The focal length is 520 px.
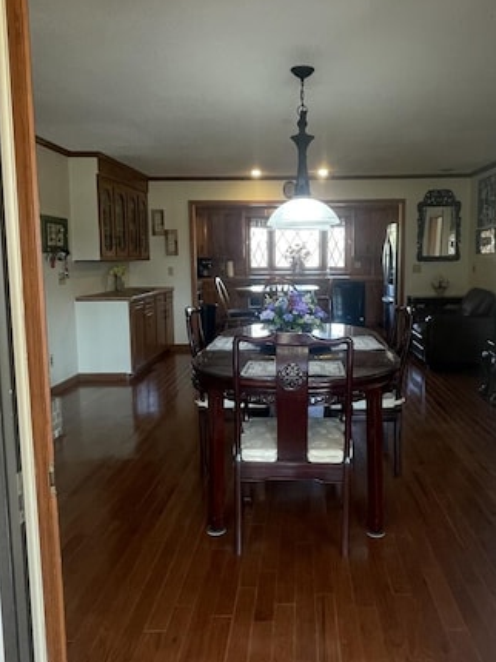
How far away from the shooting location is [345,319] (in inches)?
305

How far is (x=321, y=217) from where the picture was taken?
3.72 meters

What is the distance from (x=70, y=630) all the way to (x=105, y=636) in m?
0.16

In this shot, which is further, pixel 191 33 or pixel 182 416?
pixel 182 416

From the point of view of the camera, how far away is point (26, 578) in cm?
106

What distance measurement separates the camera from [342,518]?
8.67ft

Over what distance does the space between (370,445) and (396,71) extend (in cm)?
233

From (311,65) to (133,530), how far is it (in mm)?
2855

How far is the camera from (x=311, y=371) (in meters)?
2.84

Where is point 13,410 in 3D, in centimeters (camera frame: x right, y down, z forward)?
(-43, 15, 102)

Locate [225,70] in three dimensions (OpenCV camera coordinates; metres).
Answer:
(-0.13, -1.64, 3.25)

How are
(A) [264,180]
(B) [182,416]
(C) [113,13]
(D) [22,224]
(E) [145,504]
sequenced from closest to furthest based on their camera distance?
1. (D) [22,224]
2. (C) [113,13]
3. (E) [145,504]
4. (B) [182,416]
5. (A) [264,180]

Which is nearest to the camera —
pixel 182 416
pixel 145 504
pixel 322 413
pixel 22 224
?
pixel 22 224

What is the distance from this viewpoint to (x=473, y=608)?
81.1 inches

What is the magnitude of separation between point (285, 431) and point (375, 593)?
0.77 m

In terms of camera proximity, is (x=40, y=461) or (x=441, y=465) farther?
(x=441, y=465)

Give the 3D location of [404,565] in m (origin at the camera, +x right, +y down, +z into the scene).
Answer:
(0.73, 1.07, 2.36)

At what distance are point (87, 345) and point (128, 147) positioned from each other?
2204mm

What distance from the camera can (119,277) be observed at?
6.79 m

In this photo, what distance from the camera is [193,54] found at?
3003 mm

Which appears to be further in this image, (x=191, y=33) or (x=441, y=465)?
(x=441, y=465)

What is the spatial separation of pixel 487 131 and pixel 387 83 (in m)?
1.75

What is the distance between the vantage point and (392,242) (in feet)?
24.1
